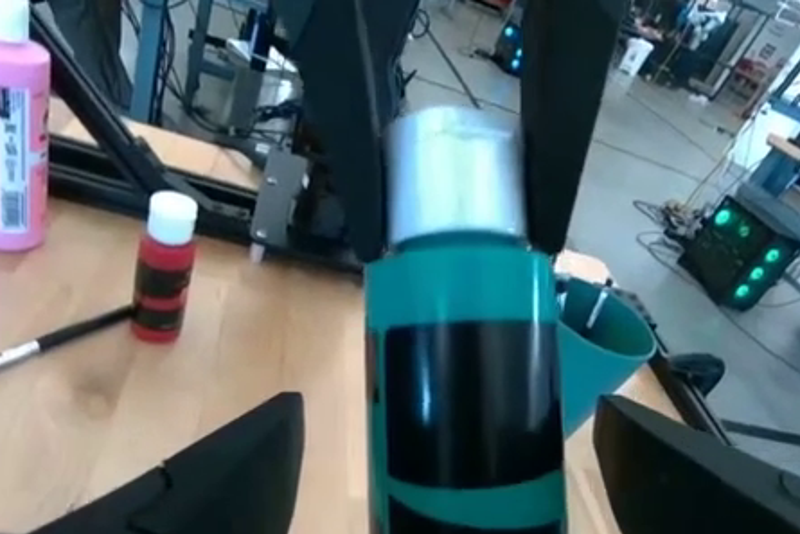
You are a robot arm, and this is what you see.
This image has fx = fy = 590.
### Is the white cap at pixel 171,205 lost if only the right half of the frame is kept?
Yes.

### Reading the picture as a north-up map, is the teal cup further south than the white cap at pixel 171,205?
Yes.

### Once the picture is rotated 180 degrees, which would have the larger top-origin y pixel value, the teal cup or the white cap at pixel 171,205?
The white cap.

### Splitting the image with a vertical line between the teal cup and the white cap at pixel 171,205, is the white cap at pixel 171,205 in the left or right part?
Left.

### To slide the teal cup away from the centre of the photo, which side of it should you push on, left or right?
Left.

